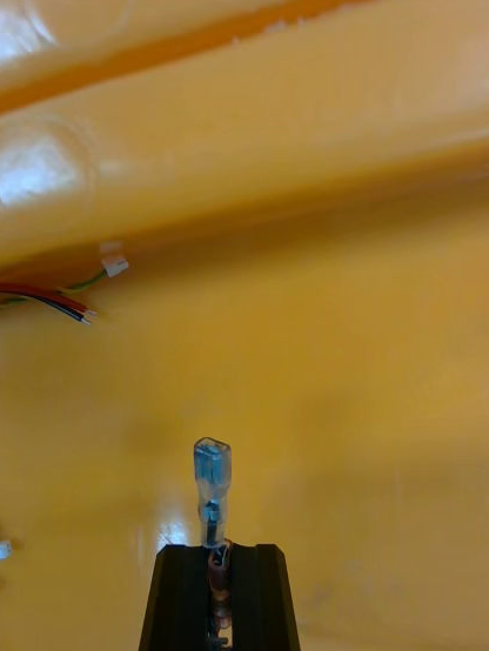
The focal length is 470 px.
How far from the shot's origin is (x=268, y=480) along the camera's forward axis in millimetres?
129

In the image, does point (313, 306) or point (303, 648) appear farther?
point (303, 648)

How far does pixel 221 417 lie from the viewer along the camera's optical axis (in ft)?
0.41

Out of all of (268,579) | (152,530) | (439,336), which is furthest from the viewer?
(152,530)

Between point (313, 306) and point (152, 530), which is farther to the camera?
point (152, 530)

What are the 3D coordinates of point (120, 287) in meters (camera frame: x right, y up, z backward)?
(-0.032, 0.010, -0.119)

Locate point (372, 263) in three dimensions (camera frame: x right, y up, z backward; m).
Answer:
(0.030, 0.015, -0.112)

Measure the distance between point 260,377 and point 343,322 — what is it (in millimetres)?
26

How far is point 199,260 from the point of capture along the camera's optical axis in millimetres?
116

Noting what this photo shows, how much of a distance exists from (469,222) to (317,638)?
12.9 cm

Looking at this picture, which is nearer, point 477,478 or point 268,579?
point 268,579

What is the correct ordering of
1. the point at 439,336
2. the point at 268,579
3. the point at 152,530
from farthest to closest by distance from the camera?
the point at 152,530
the point at 439,336
the point at 268,579

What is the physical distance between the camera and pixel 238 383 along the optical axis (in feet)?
0.40

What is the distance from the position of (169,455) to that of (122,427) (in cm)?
1.6

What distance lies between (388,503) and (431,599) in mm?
35

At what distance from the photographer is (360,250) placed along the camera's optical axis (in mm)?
112

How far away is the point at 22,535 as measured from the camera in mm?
143

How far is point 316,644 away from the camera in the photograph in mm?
143

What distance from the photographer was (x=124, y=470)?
0.13 metres

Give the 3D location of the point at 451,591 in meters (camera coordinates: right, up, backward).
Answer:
(0.059, -0.076, -0.133)

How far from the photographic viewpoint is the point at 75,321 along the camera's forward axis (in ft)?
0.40

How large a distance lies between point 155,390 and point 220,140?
3.49 inches

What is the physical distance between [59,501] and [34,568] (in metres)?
0.03
